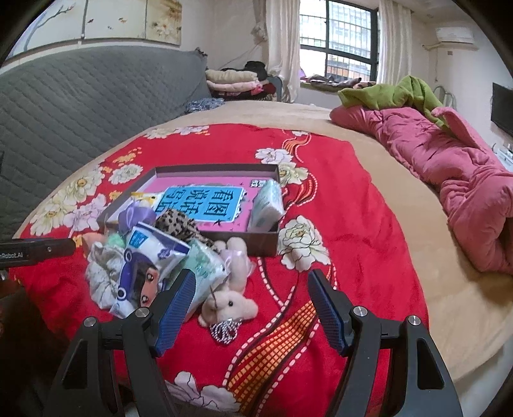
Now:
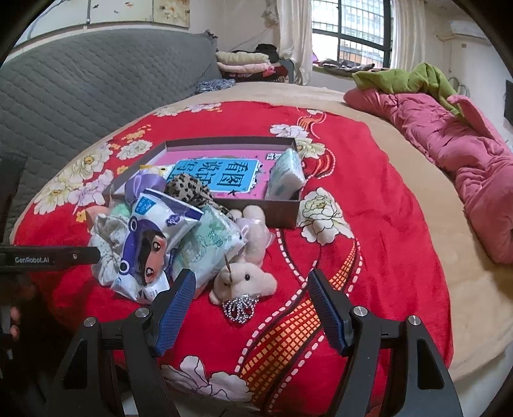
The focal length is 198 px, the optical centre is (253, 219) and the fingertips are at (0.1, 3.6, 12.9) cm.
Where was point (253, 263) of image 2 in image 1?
[236, 291]
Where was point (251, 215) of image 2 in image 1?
[233, 246]
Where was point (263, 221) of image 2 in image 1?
[244, 252]
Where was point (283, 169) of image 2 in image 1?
[264, 202]
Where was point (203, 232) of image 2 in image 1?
[191, 264]
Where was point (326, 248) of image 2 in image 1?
[303, 275]
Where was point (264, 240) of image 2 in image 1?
[245, 270]
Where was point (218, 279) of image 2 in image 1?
[205, 306]
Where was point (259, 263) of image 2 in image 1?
[242, 290]
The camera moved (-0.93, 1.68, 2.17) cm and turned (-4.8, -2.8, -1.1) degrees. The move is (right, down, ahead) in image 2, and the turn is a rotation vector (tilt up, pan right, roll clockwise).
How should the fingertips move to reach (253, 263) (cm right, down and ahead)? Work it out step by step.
In image 1: (236, 291)
Lens distortion: small
With the camera's turn undone = (236, 291) rotated by (4.8, 2.8, 1.1) degrees = (245, 272)
Disparity in y = 272 − 263 = 9 px, too small to triangulate
Depth by eye ≈ 17.8 cm
Right of the camera = (x − centre x) × depth / focal length = (253 − 253) × 17.8 / 198 = 0.0 cm
Down from the camera = (y − centre y) × depth / focal length = (263 − 219) × 17.8 / 198 = 4.0 cm
Offset = (right, down, depth) − fingertips = (0.0, 4.0, 17.8) − (0.1, 3.6, 12.9) = (-0.1, 0.4, 4.9) cm
Between the fingers? no
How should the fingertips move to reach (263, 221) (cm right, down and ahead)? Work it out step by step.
In image 1: (244, 252)
Lens distortion: small
With the camera's turn undone = (244, 252) rotated by (4.8, 2.8, 1.1) degrees = (253, 235)
Disparity in y = 235 − 221 = 14 px
Pixels from centre = 235 − 219 = 16 px
Depth = (focal length × move down − pixels from centre × move ahead) / disparity = (198 × 1.68 − 16 × 2.17) / 14 = (332.64 − 34.72) / 14 = 297.92 / 14 = 21.3 cm
Right of the camera = (x − centre x) × depth / focal length = (263 − 253) × 21.3 / 198 = 1.1 cm
Down from the camera = (y − centre y) × depth / focal length = (221 − 219) × 21.3 / 198 = 0.2 cm
Offset = (right, down, depth) − fingertips = (1.1, 0.2, 21.3) − (0.1, 3.6, 12.9) = (1.0, -3.4, 8.4) cm
Between the fingers? no
